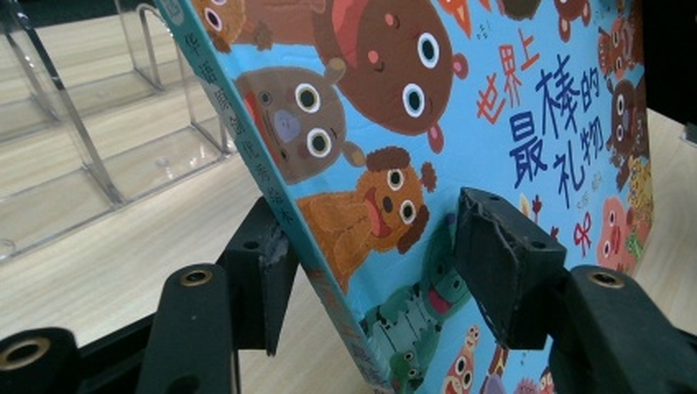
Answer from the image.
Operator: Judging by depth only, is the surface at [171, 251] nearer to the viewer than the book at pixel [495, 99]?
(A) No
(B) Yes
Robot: A
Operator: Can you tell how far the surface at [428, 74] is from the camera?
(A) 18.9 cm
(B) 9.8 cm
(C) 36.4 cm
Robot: B
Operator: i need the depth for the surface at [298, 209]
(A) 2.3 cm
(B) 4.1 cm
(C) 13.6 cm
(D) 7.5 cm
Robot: D
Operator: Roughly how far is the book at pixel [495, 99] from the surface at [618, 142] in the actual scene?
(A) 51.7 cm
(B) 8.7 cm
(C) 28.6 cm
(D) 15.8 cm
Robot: D
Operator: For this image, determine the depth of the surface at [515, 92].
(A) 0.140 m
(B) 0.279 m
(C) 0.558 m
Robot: A
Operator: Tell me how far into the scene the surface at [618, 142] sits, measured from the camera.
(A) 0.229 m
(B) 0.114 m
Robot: A
